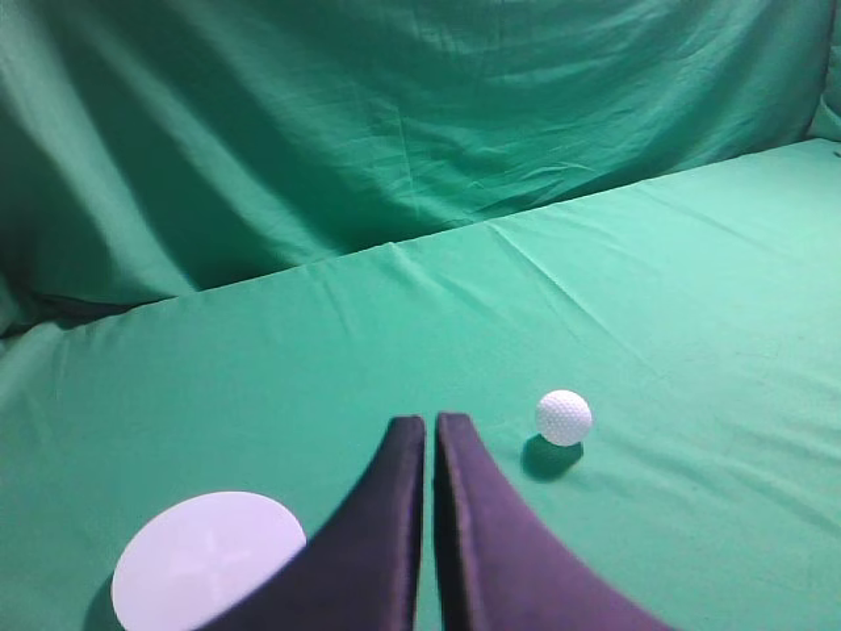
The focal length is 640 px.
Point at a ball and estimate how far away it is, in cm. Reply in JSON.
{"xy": [565, 417], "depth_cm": 46.1}
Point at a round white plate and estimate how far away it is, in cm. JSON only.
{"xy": [214, 546], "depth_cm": 42.6}
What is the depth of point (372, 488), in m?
0.089
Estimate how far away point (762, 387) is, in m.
0.513
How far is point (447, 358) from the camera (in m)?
0.594
